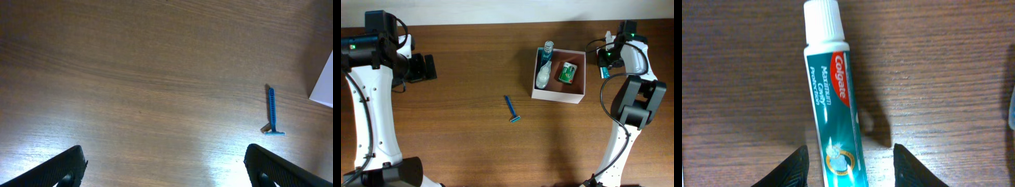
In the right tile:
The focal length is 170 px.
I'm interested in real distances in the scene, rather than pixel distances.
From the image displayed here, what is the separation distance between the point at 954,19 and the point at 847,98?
0.246 feet

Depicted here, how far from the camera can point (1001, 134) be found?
0.343 ft

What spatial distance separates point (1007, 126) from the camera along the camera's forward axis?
0.104m

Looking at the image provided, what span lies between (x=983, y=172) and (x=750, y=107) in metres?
0.153

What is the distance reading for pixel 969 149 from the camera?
4.17 inches

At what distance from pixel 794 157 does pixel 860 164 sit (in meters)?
0.033

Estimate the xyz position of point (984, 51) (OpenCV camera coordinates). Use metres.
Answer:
(0.079, -0.024, 0.096)

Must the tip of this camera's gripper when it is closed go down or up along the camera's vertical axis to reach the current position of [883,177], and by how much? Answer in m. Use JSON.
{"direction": "down", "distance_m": 0.019}

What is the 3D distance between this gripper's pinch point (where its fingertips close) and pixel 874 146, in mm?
20

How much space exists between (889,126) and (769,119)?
2.84 inches

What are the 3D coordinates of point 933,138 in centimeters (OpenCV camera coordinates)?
(5.4, 2.8, 10.4)

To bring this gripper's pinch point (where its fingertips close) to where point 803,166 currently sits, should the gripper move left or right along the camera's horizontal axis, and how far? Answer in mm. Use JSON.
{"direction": "left", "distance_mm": 22}

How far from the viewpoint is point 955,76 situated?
0.322ft

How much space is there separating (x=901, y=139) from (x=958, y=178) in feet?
0.159

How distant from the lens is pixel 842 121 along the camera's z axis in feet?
0.257

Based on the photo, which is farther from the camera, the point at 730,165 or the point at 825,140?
the point at 730,165

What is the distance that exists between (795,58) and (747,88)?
0.034m

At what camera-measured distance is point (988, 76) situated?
98 millimetres

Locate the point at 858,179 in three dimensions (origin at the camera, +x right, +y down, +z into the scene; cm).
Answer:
(0.6, 4.4, 8.5)

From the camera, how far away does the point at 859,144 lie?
0.276ft

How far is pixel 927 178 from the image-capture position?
6.0 cm

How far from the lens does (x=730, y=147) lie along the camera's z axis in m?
0.104

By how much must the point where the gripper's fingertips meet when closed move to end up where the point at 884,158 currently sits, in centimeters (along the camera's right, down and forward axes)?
(2.4, 0.6, 1.1)

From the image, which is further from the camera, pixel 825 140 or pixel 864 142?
pixel 864 142
